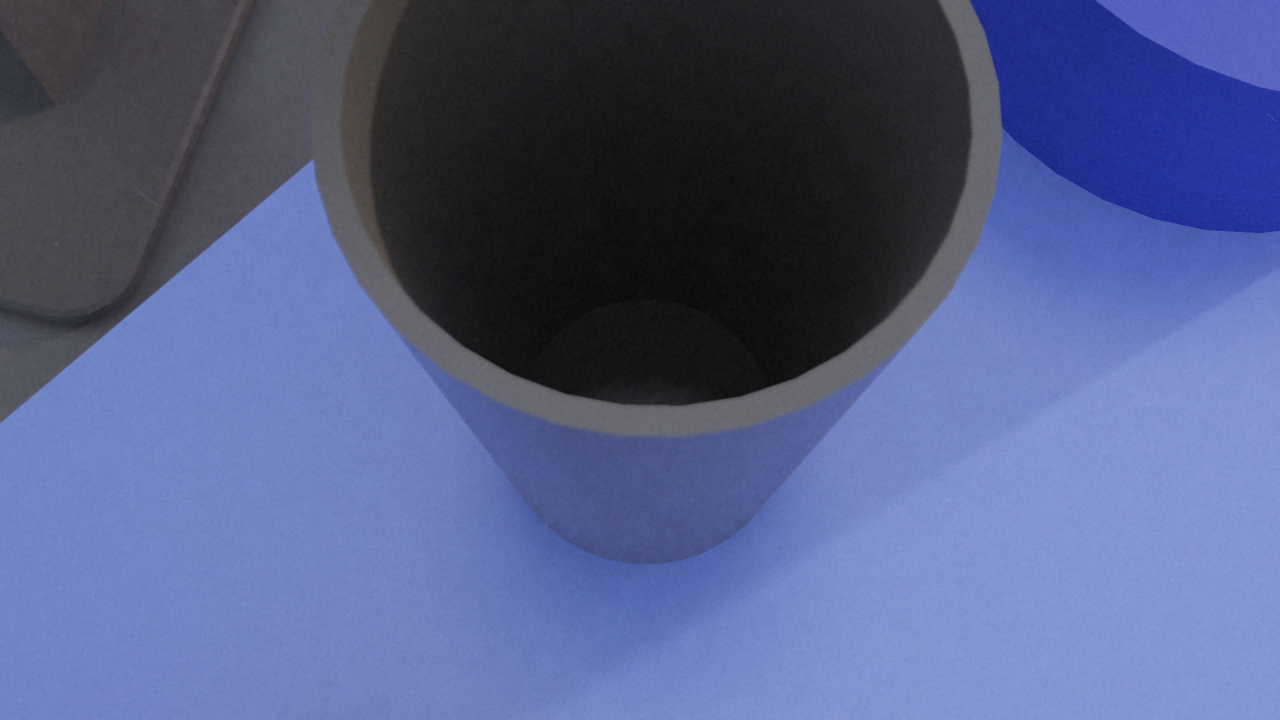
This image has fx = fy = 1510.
Operator: Say which is nearer to the lens: the cup near 654,229 or pixel 711,505.
Robot: pixel 711,505
Operator: How far off is pixel 532,659 from whoever took this picture?
Robot: around 10 inches
Operator: Looking at this photo, what's the depth of pixel 487,261?
Robot: around 9 inches
Operator: Check which of pixel 314,225 and pixel 180,169 is farther from the camera.
Robot: pixel 180,169
Operator: Is it pixel 71,308 or pixel 550,592 that's closer to the camera?
Robot: pixel 550,592
